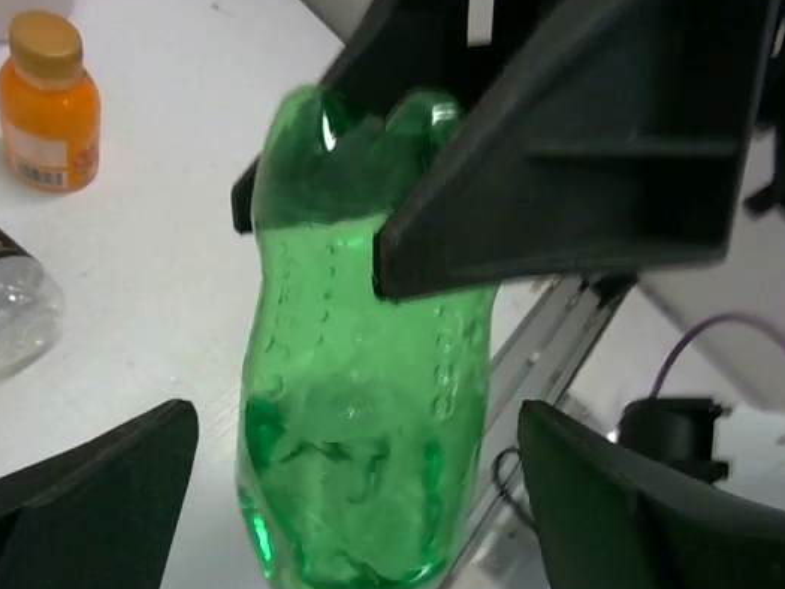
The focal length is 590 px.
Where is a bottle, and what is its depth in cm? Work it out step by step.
Location: (50, 105)
Edges: (48, 12), (48, 189)
Apparent size = 189 - 12 = 177 px
Physical size ≈ 11.8 cm
Distance = focal length × physical size / apparent size = 590 × 11.8 / 177 = 39.3 cm
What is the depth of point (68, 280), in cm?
40.6
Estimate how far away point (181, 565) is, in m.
0.36
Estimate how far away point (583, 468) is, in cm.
10.2
